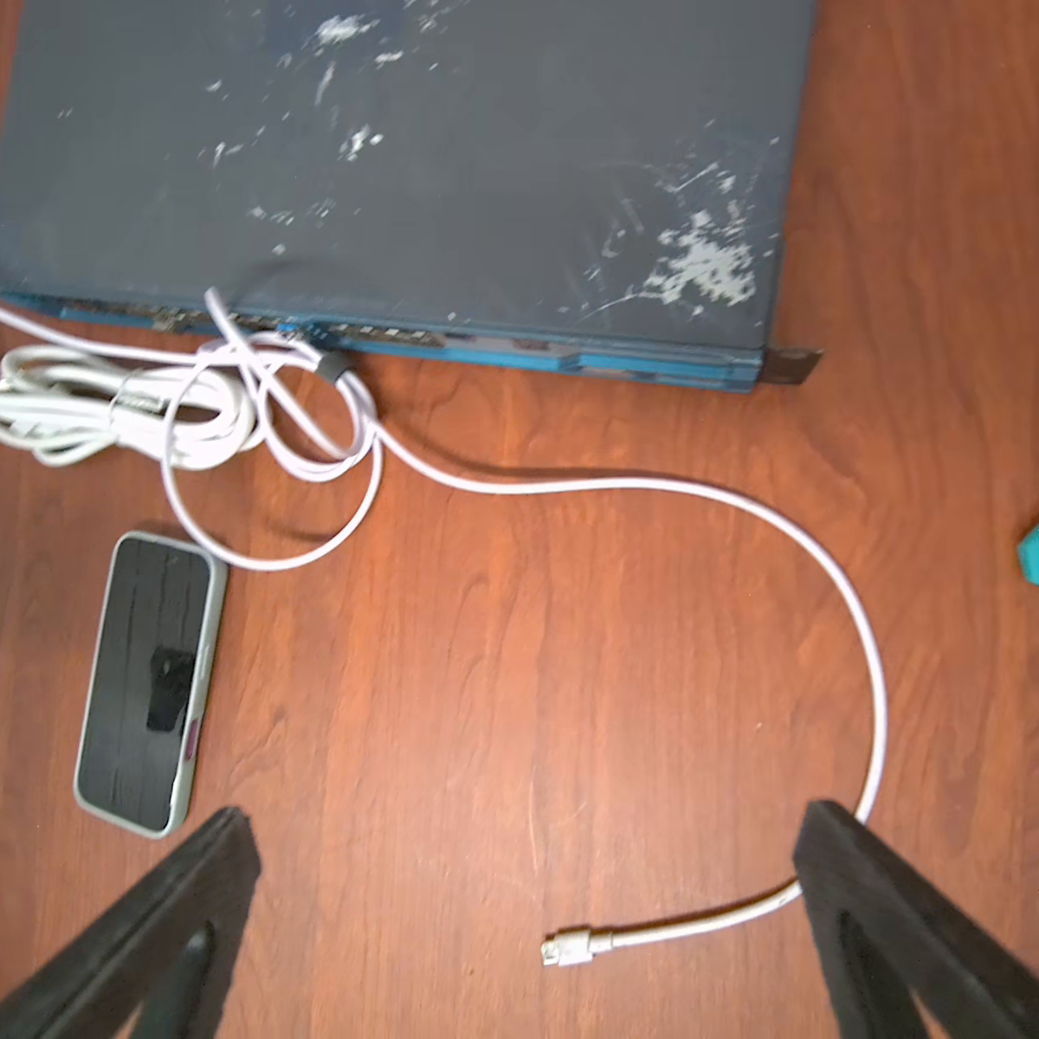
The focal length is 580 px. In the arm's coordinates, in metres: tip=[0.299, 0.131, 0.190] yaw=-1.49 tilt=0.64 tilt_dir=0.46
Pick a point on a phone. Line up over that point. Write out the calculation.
Phone: pixel (163, 608)
Spot straight below the gripper: (638, 680)
Gap right in the image ≈ -0.261 m
Gap up in the image ≈ 0.026 m
Image right, in the arm's axes = (cos(yaw), sin(yaw)) = (cos(-1.49), sin(-1.49)) = (0.081, -0.997)
Image up, in the arm's axes = (-sin(yaw), cos(yaw)) = (0.997, 0.081)
Move = gap right × image right + gap up × image up = -0.261 × (0.081, -0.997) + 0.026 × (0.997, 0.081) = (0.005, 0.262) m
Target = tip + move = (0.299, 0.131) + (0.005, 0.262) = (0.304, 0.393) m
Length of the move = √(0.005² + 0.262²) = 0.262 m
Lined up before the move (within 0.02 m)? 0.262 ≥ 0.02, so no
